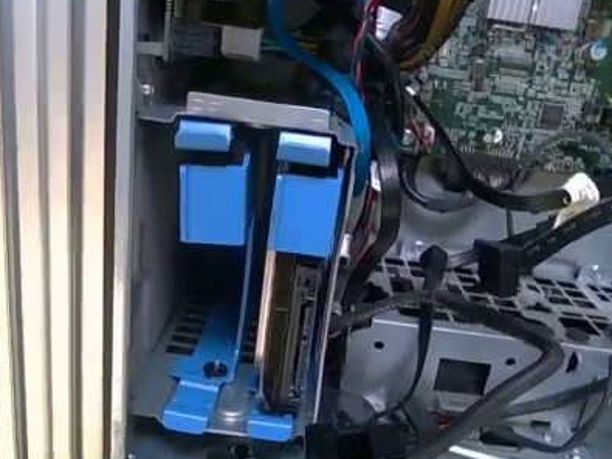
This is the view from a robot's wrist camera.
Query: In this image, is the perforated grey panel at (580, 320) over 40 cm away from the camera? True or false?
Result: false
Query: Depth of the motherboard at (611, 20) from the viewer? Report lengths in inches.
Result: 12.0 in
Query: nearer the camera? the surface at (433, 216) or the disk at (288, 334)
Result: the disk at (288, 334)
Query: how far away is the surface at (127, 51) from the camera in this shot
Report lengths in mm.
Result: 174 mm
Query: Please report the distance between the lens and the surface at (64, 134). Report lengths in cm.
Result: 35.0 cm
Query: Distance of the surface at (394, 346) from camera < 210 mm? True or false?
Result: false
